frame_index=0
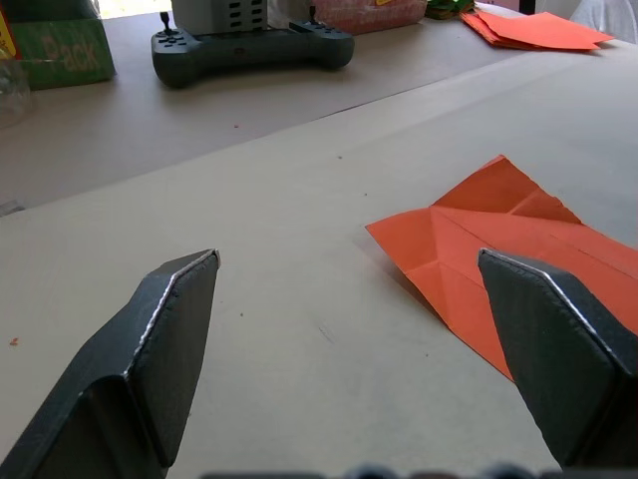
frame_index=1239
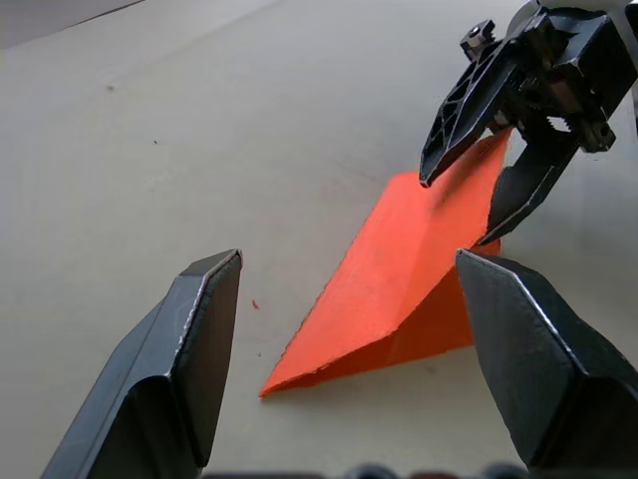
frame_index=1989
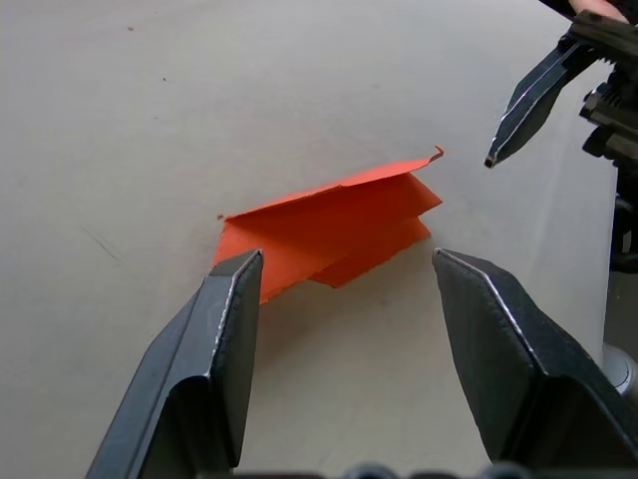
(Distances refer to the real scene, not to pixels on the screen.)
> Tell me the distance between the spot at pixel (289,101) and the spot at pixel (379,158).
about 0.071 meters
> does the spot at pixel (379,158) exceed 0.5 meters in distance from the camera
no
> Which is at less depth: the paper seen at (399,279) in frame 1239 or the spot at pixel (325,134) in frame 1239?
the paper seen at (399,279) in frame 1239
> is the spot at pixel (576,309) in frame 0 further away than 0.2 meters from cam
no
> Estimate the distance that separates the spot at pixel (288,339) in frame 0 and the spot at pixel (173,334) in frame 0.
about 0.119 meters
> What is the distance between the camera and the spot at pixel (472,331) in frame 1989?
about 0.078 meters
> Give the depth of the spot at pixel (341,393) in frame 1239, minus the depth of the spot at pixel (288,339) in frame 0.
-0.032 meters
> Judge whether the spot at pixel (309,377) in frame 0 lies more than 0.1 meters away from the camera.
yes
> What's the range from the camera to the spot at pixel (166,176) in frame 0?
about 0.287 meters
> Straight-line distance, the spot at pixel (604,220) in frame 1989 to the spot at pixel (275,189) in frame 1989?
about 0.257 meters
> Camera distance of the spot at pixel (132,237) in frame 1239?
about 0.174 meters
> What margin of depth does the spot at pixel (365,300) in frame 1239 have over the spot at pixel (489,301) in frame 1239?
about 0.085 meters
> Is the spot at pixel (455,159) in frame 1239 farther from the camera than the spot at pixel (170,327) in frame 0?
yes
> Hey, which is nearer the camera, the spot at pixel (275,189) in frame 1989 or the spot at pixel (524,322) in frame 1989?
the spot at pixel (524,322) in frame 1989
